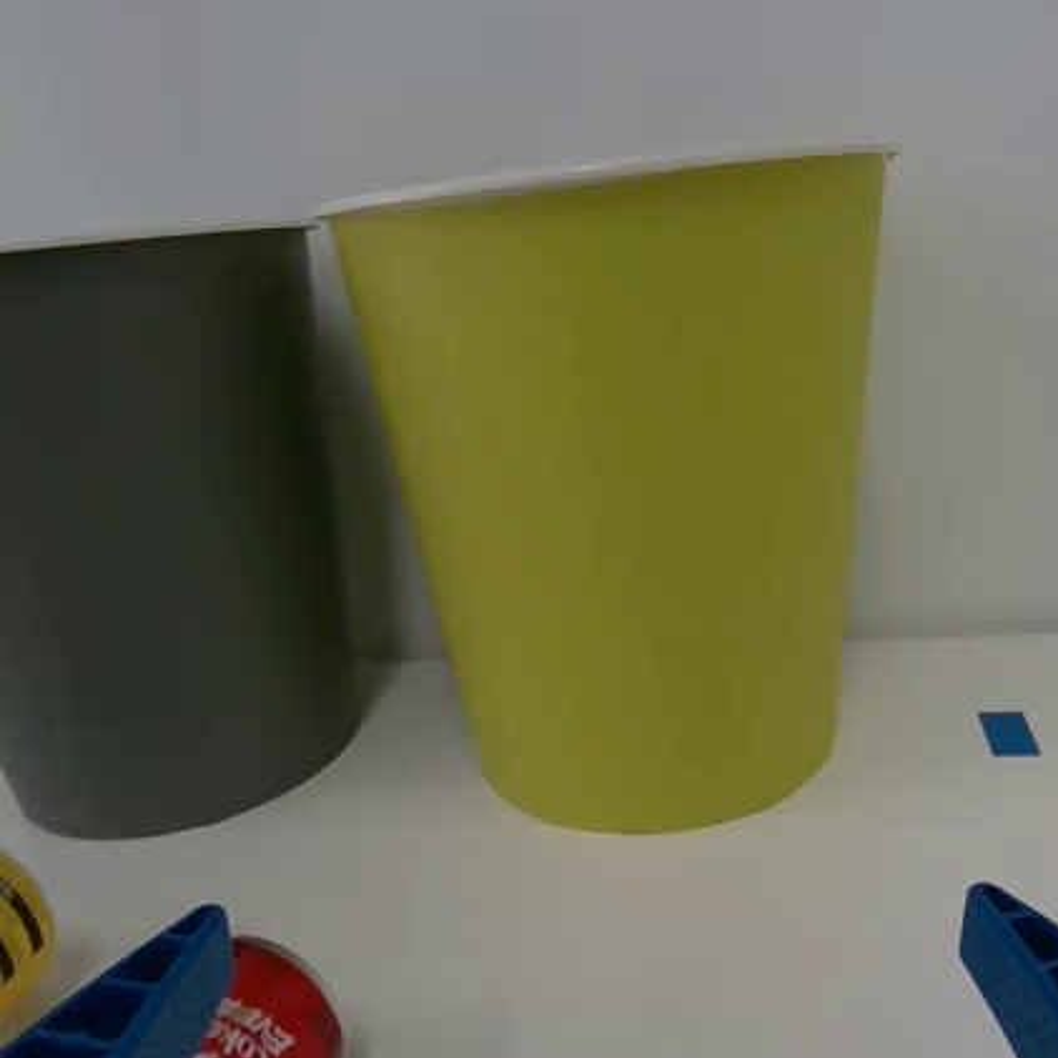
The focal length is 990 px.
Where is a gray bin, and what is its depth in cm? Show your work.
Position in the image: (174, 600)
Endpoints: (131, 243), (186, 827)
Apparent span = √((186 − 131)² + (827 − 243)²) = 587 px
Actual span ≈ 22.9 cm
Distance from the camera = focal length × actual span ÷ apparent span = 990 × 22.9 ÷ 587 = 38.6 cm
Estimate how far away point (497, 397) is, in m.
0.299
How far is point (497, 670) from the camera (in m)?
0.364
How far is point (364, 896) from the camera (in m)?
0.360
